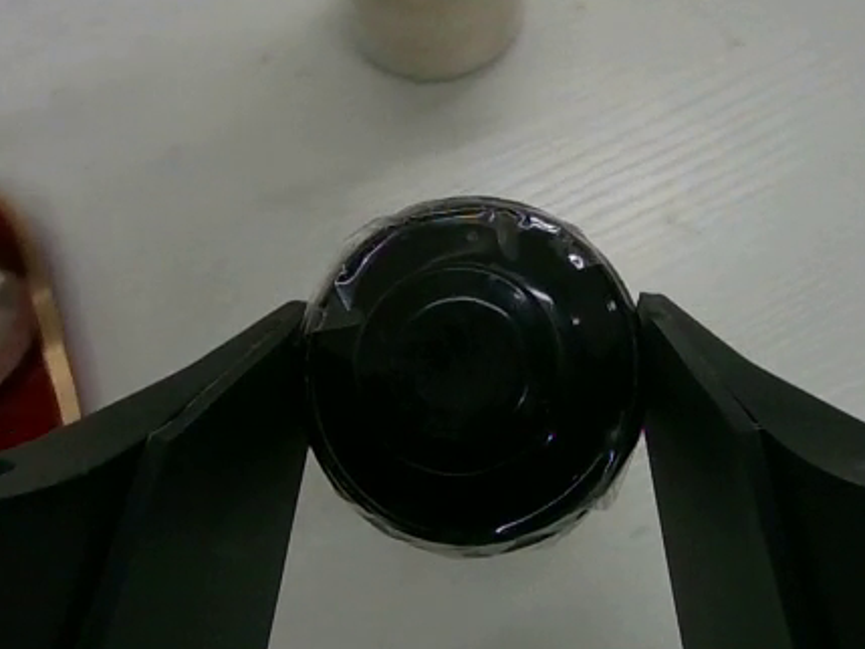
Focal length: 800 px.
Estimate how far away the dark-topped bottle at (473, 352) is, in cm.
12.4
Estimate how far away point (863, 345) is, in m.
0.248
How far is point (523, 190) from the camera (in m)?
0.263
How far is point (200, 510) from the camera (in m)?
0.091
